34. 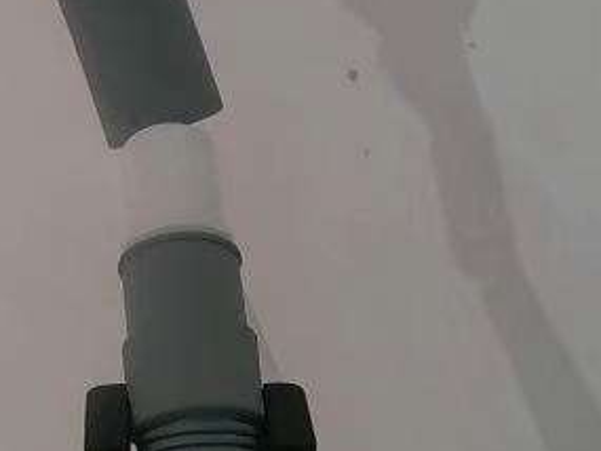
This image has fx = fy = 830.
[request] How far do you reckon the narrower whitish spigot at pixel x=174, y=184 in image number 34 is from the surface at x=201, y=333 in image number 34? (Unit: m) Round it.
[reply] My estimate is 0.03 meters.
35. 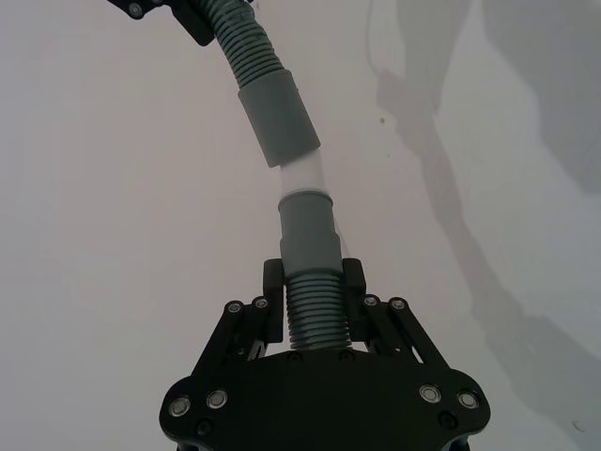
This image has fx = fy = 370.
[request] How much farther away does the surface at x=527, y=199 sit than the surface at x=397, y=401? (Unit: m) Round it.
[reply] Depth difference is 0.07 meters.
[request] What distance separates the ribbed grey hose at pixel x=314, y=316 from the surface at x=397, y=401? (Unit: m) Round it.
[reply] They're about 0.06 meters apart.
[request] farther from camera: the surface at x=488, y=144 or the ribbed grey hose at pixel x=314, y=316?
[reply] The farther one is the surface at x=488, y=144.
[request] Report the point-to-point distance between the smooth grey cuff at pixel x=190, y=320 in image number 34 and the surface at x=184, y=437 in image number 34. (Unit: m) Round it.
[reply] I get 0.02 meters.
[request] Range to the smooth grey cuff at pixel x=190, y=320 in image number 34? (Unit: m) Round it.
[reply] The camera is 0.16 meters from the smooth grey cuff at pixel x=190, y=320 in image number 34.
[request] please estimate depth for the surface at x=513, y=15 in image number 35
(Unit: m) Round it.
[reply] Estimated at 0.16 meters.
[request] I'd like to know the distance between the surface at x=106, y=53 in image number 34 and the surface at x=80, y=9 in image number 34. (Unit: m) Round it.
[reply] My estimate is 0.01 meters.
